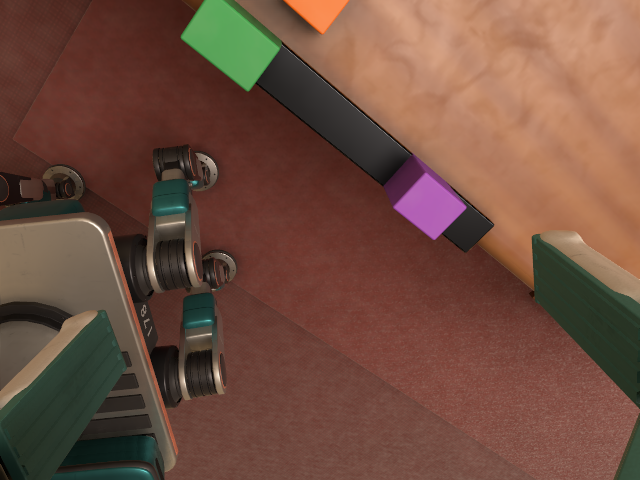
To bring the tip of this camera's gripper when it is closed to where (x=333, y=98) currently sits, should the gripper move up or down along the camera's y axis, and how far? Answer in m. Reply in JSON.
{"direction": "up", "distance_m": 0.142}

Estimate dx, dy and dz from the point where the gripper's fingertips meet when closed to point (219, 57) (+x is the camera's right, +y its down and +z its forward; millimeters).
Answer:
(-72, -153, 188)

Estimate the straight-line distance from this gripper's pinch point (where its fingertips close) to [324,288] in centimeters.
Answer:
118.1

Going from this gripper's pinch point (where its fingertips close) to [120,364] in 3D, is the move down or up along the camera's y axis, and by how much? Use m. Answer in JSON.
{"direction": "down", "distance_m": 0.022}

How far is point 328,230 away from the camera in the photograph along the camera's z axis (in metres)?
1.274

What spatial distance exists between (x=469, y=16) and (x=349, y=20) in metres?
0.100

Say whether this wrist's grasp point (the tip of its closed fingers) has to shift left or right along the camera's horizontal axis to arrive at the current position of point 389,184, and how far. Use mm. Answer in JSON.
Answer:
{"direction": "right", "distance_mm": 63}

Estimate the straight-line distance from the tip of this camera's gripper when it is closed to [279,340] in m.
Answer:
1.291

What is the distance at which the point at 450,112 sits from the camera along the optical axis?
0.448 m

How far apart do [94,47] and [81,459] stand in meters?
0.816

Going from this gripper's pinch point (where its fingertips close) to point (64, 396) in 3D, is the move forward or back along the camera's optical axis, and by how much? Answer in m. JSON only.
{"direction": "back", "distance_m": 0.030}

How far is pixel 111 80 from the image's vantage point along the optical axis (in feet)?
3.599

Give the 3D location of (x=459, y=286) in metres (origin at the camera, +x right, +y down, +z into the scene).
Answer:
(0.381, 0.127, 1.361)

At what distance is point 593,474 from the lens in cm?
170.8

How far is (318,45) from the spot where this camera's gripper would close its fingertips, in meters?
0.310

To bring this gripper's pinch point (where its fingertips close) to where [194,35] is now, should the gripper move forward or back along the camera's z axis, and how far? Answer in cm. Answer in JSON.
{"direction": "forward", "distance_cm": 18.1}

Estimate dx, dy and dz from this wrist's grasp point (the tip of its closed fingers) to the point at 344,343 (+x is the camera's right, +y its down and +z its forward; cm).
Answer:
(7.1, 27.5, 125.8)

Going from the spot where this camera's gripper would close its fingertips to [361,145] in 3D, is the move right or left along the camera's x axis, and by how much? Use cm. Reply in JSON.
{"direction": "right", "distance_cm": 3.7}

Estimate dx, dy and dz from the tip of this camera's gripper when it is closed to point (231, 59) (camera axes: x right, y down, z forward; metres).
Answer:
(-0.063, -0.152, 0.189)

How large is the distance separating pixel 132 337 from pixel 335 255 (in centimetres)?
65.9
